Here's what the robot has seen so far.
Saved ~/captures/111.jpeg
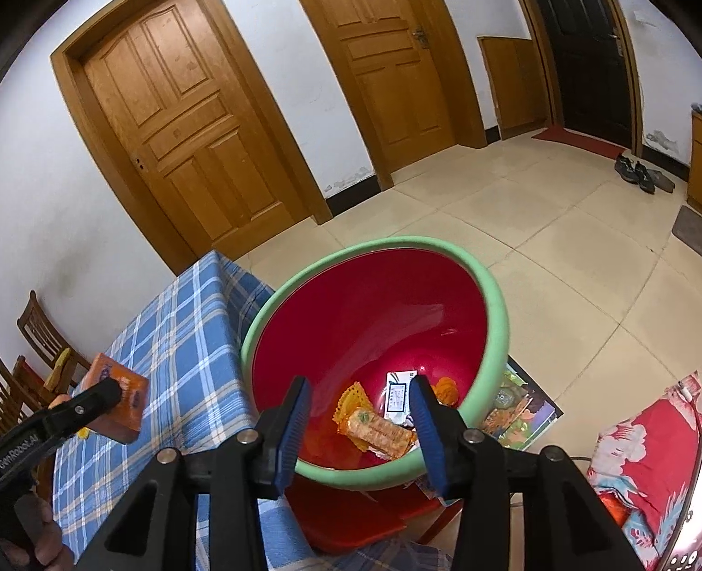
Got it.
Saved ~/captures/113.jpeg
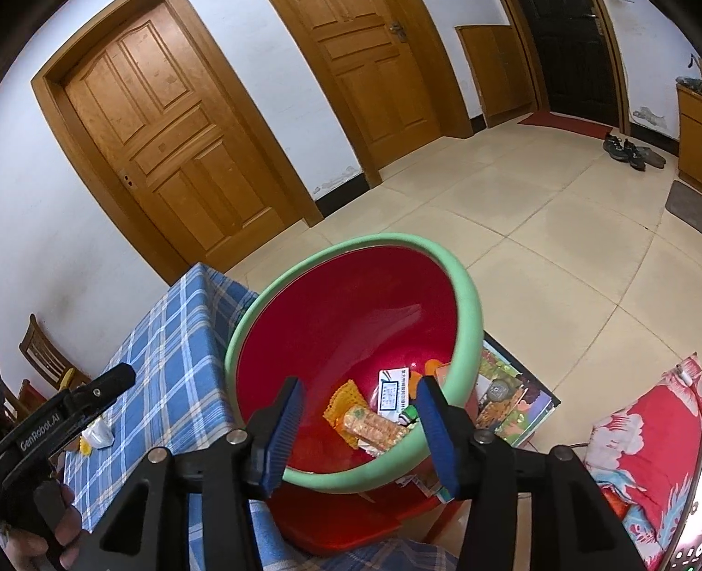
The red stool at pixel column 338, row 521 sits 20 cm from the camera.
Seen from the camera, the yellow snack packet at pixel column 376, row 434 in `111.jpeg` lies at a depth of 33 cm.
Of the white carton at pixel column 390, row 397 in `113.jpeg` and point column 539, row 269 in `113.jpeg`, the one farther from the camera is point column 539, row 269 in `113.jpeg`.
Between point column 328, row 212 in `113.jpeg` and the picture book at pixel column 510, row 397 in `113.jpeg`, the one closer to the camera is the picture book at pixel column 510, row 397 in `113.jpeg`.
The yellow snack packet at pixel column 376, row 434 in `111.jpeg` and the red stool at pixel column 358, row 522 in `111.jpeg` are 14 cm apart.
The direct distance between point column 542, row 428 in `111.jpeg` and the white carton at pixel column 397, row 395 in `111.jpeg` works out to 23 cm.
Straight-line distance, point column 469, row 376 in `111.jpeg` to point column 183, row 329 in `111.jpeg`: 39 cm.
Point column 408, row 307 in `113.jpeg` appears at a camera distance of 35 cm.
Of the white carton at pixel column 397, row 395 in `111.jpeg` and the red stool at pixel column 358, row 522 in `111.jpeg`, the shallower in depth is the red stool.
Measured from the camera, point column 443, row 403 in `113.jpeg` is 9 cm away.
